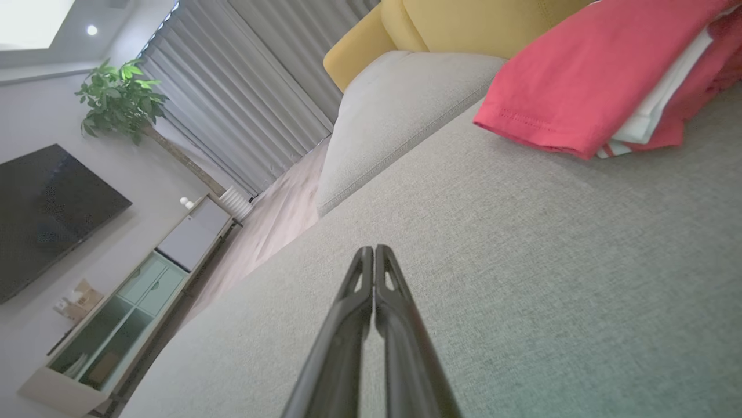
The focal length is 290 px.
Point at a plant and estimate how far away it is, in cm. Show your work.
Position in the image: (119, 98)
Edges: (90, 134), (142, 78)
Apparent size = √((142 - 90)² + (134 - 78)²) = 76 px
Actual size ≈ 74.7 cm
Depth = focal length × actual size / apparent size = 290 × 74.7 / 76 = 285.0 cm
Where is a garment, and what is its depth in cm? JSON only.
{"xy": [586, 80], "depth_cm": 18.5}
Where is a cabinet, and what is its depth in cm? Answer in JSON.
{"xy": [122, 313], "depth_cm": 184.9}
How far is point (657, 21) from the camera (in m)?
0.163
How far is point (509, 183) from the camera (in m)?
0.228
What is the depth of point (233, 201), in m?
3.330
